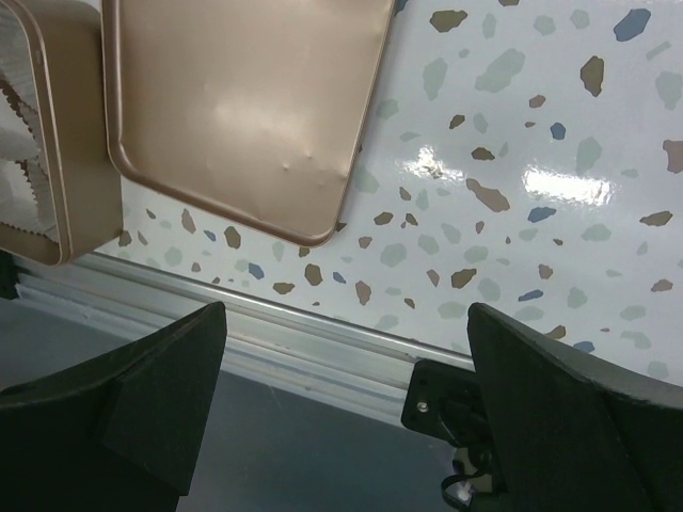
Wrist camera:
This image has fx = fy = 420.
Camera-wise, point (363, 118) or point (645, 394), which is closer?

point (645, 394)

Camera-wise, point (170, 98) or point (496, 96), which is closer?

point (496, 96)

Camera-wise, point (63, 325) or point (647, 489), which is closer?

point (647, 489)

distance from camera to point (603, 333) (mm)?

277

Let me check the distance from point (647, 489) to point (363, 118). Give it in mm.

233

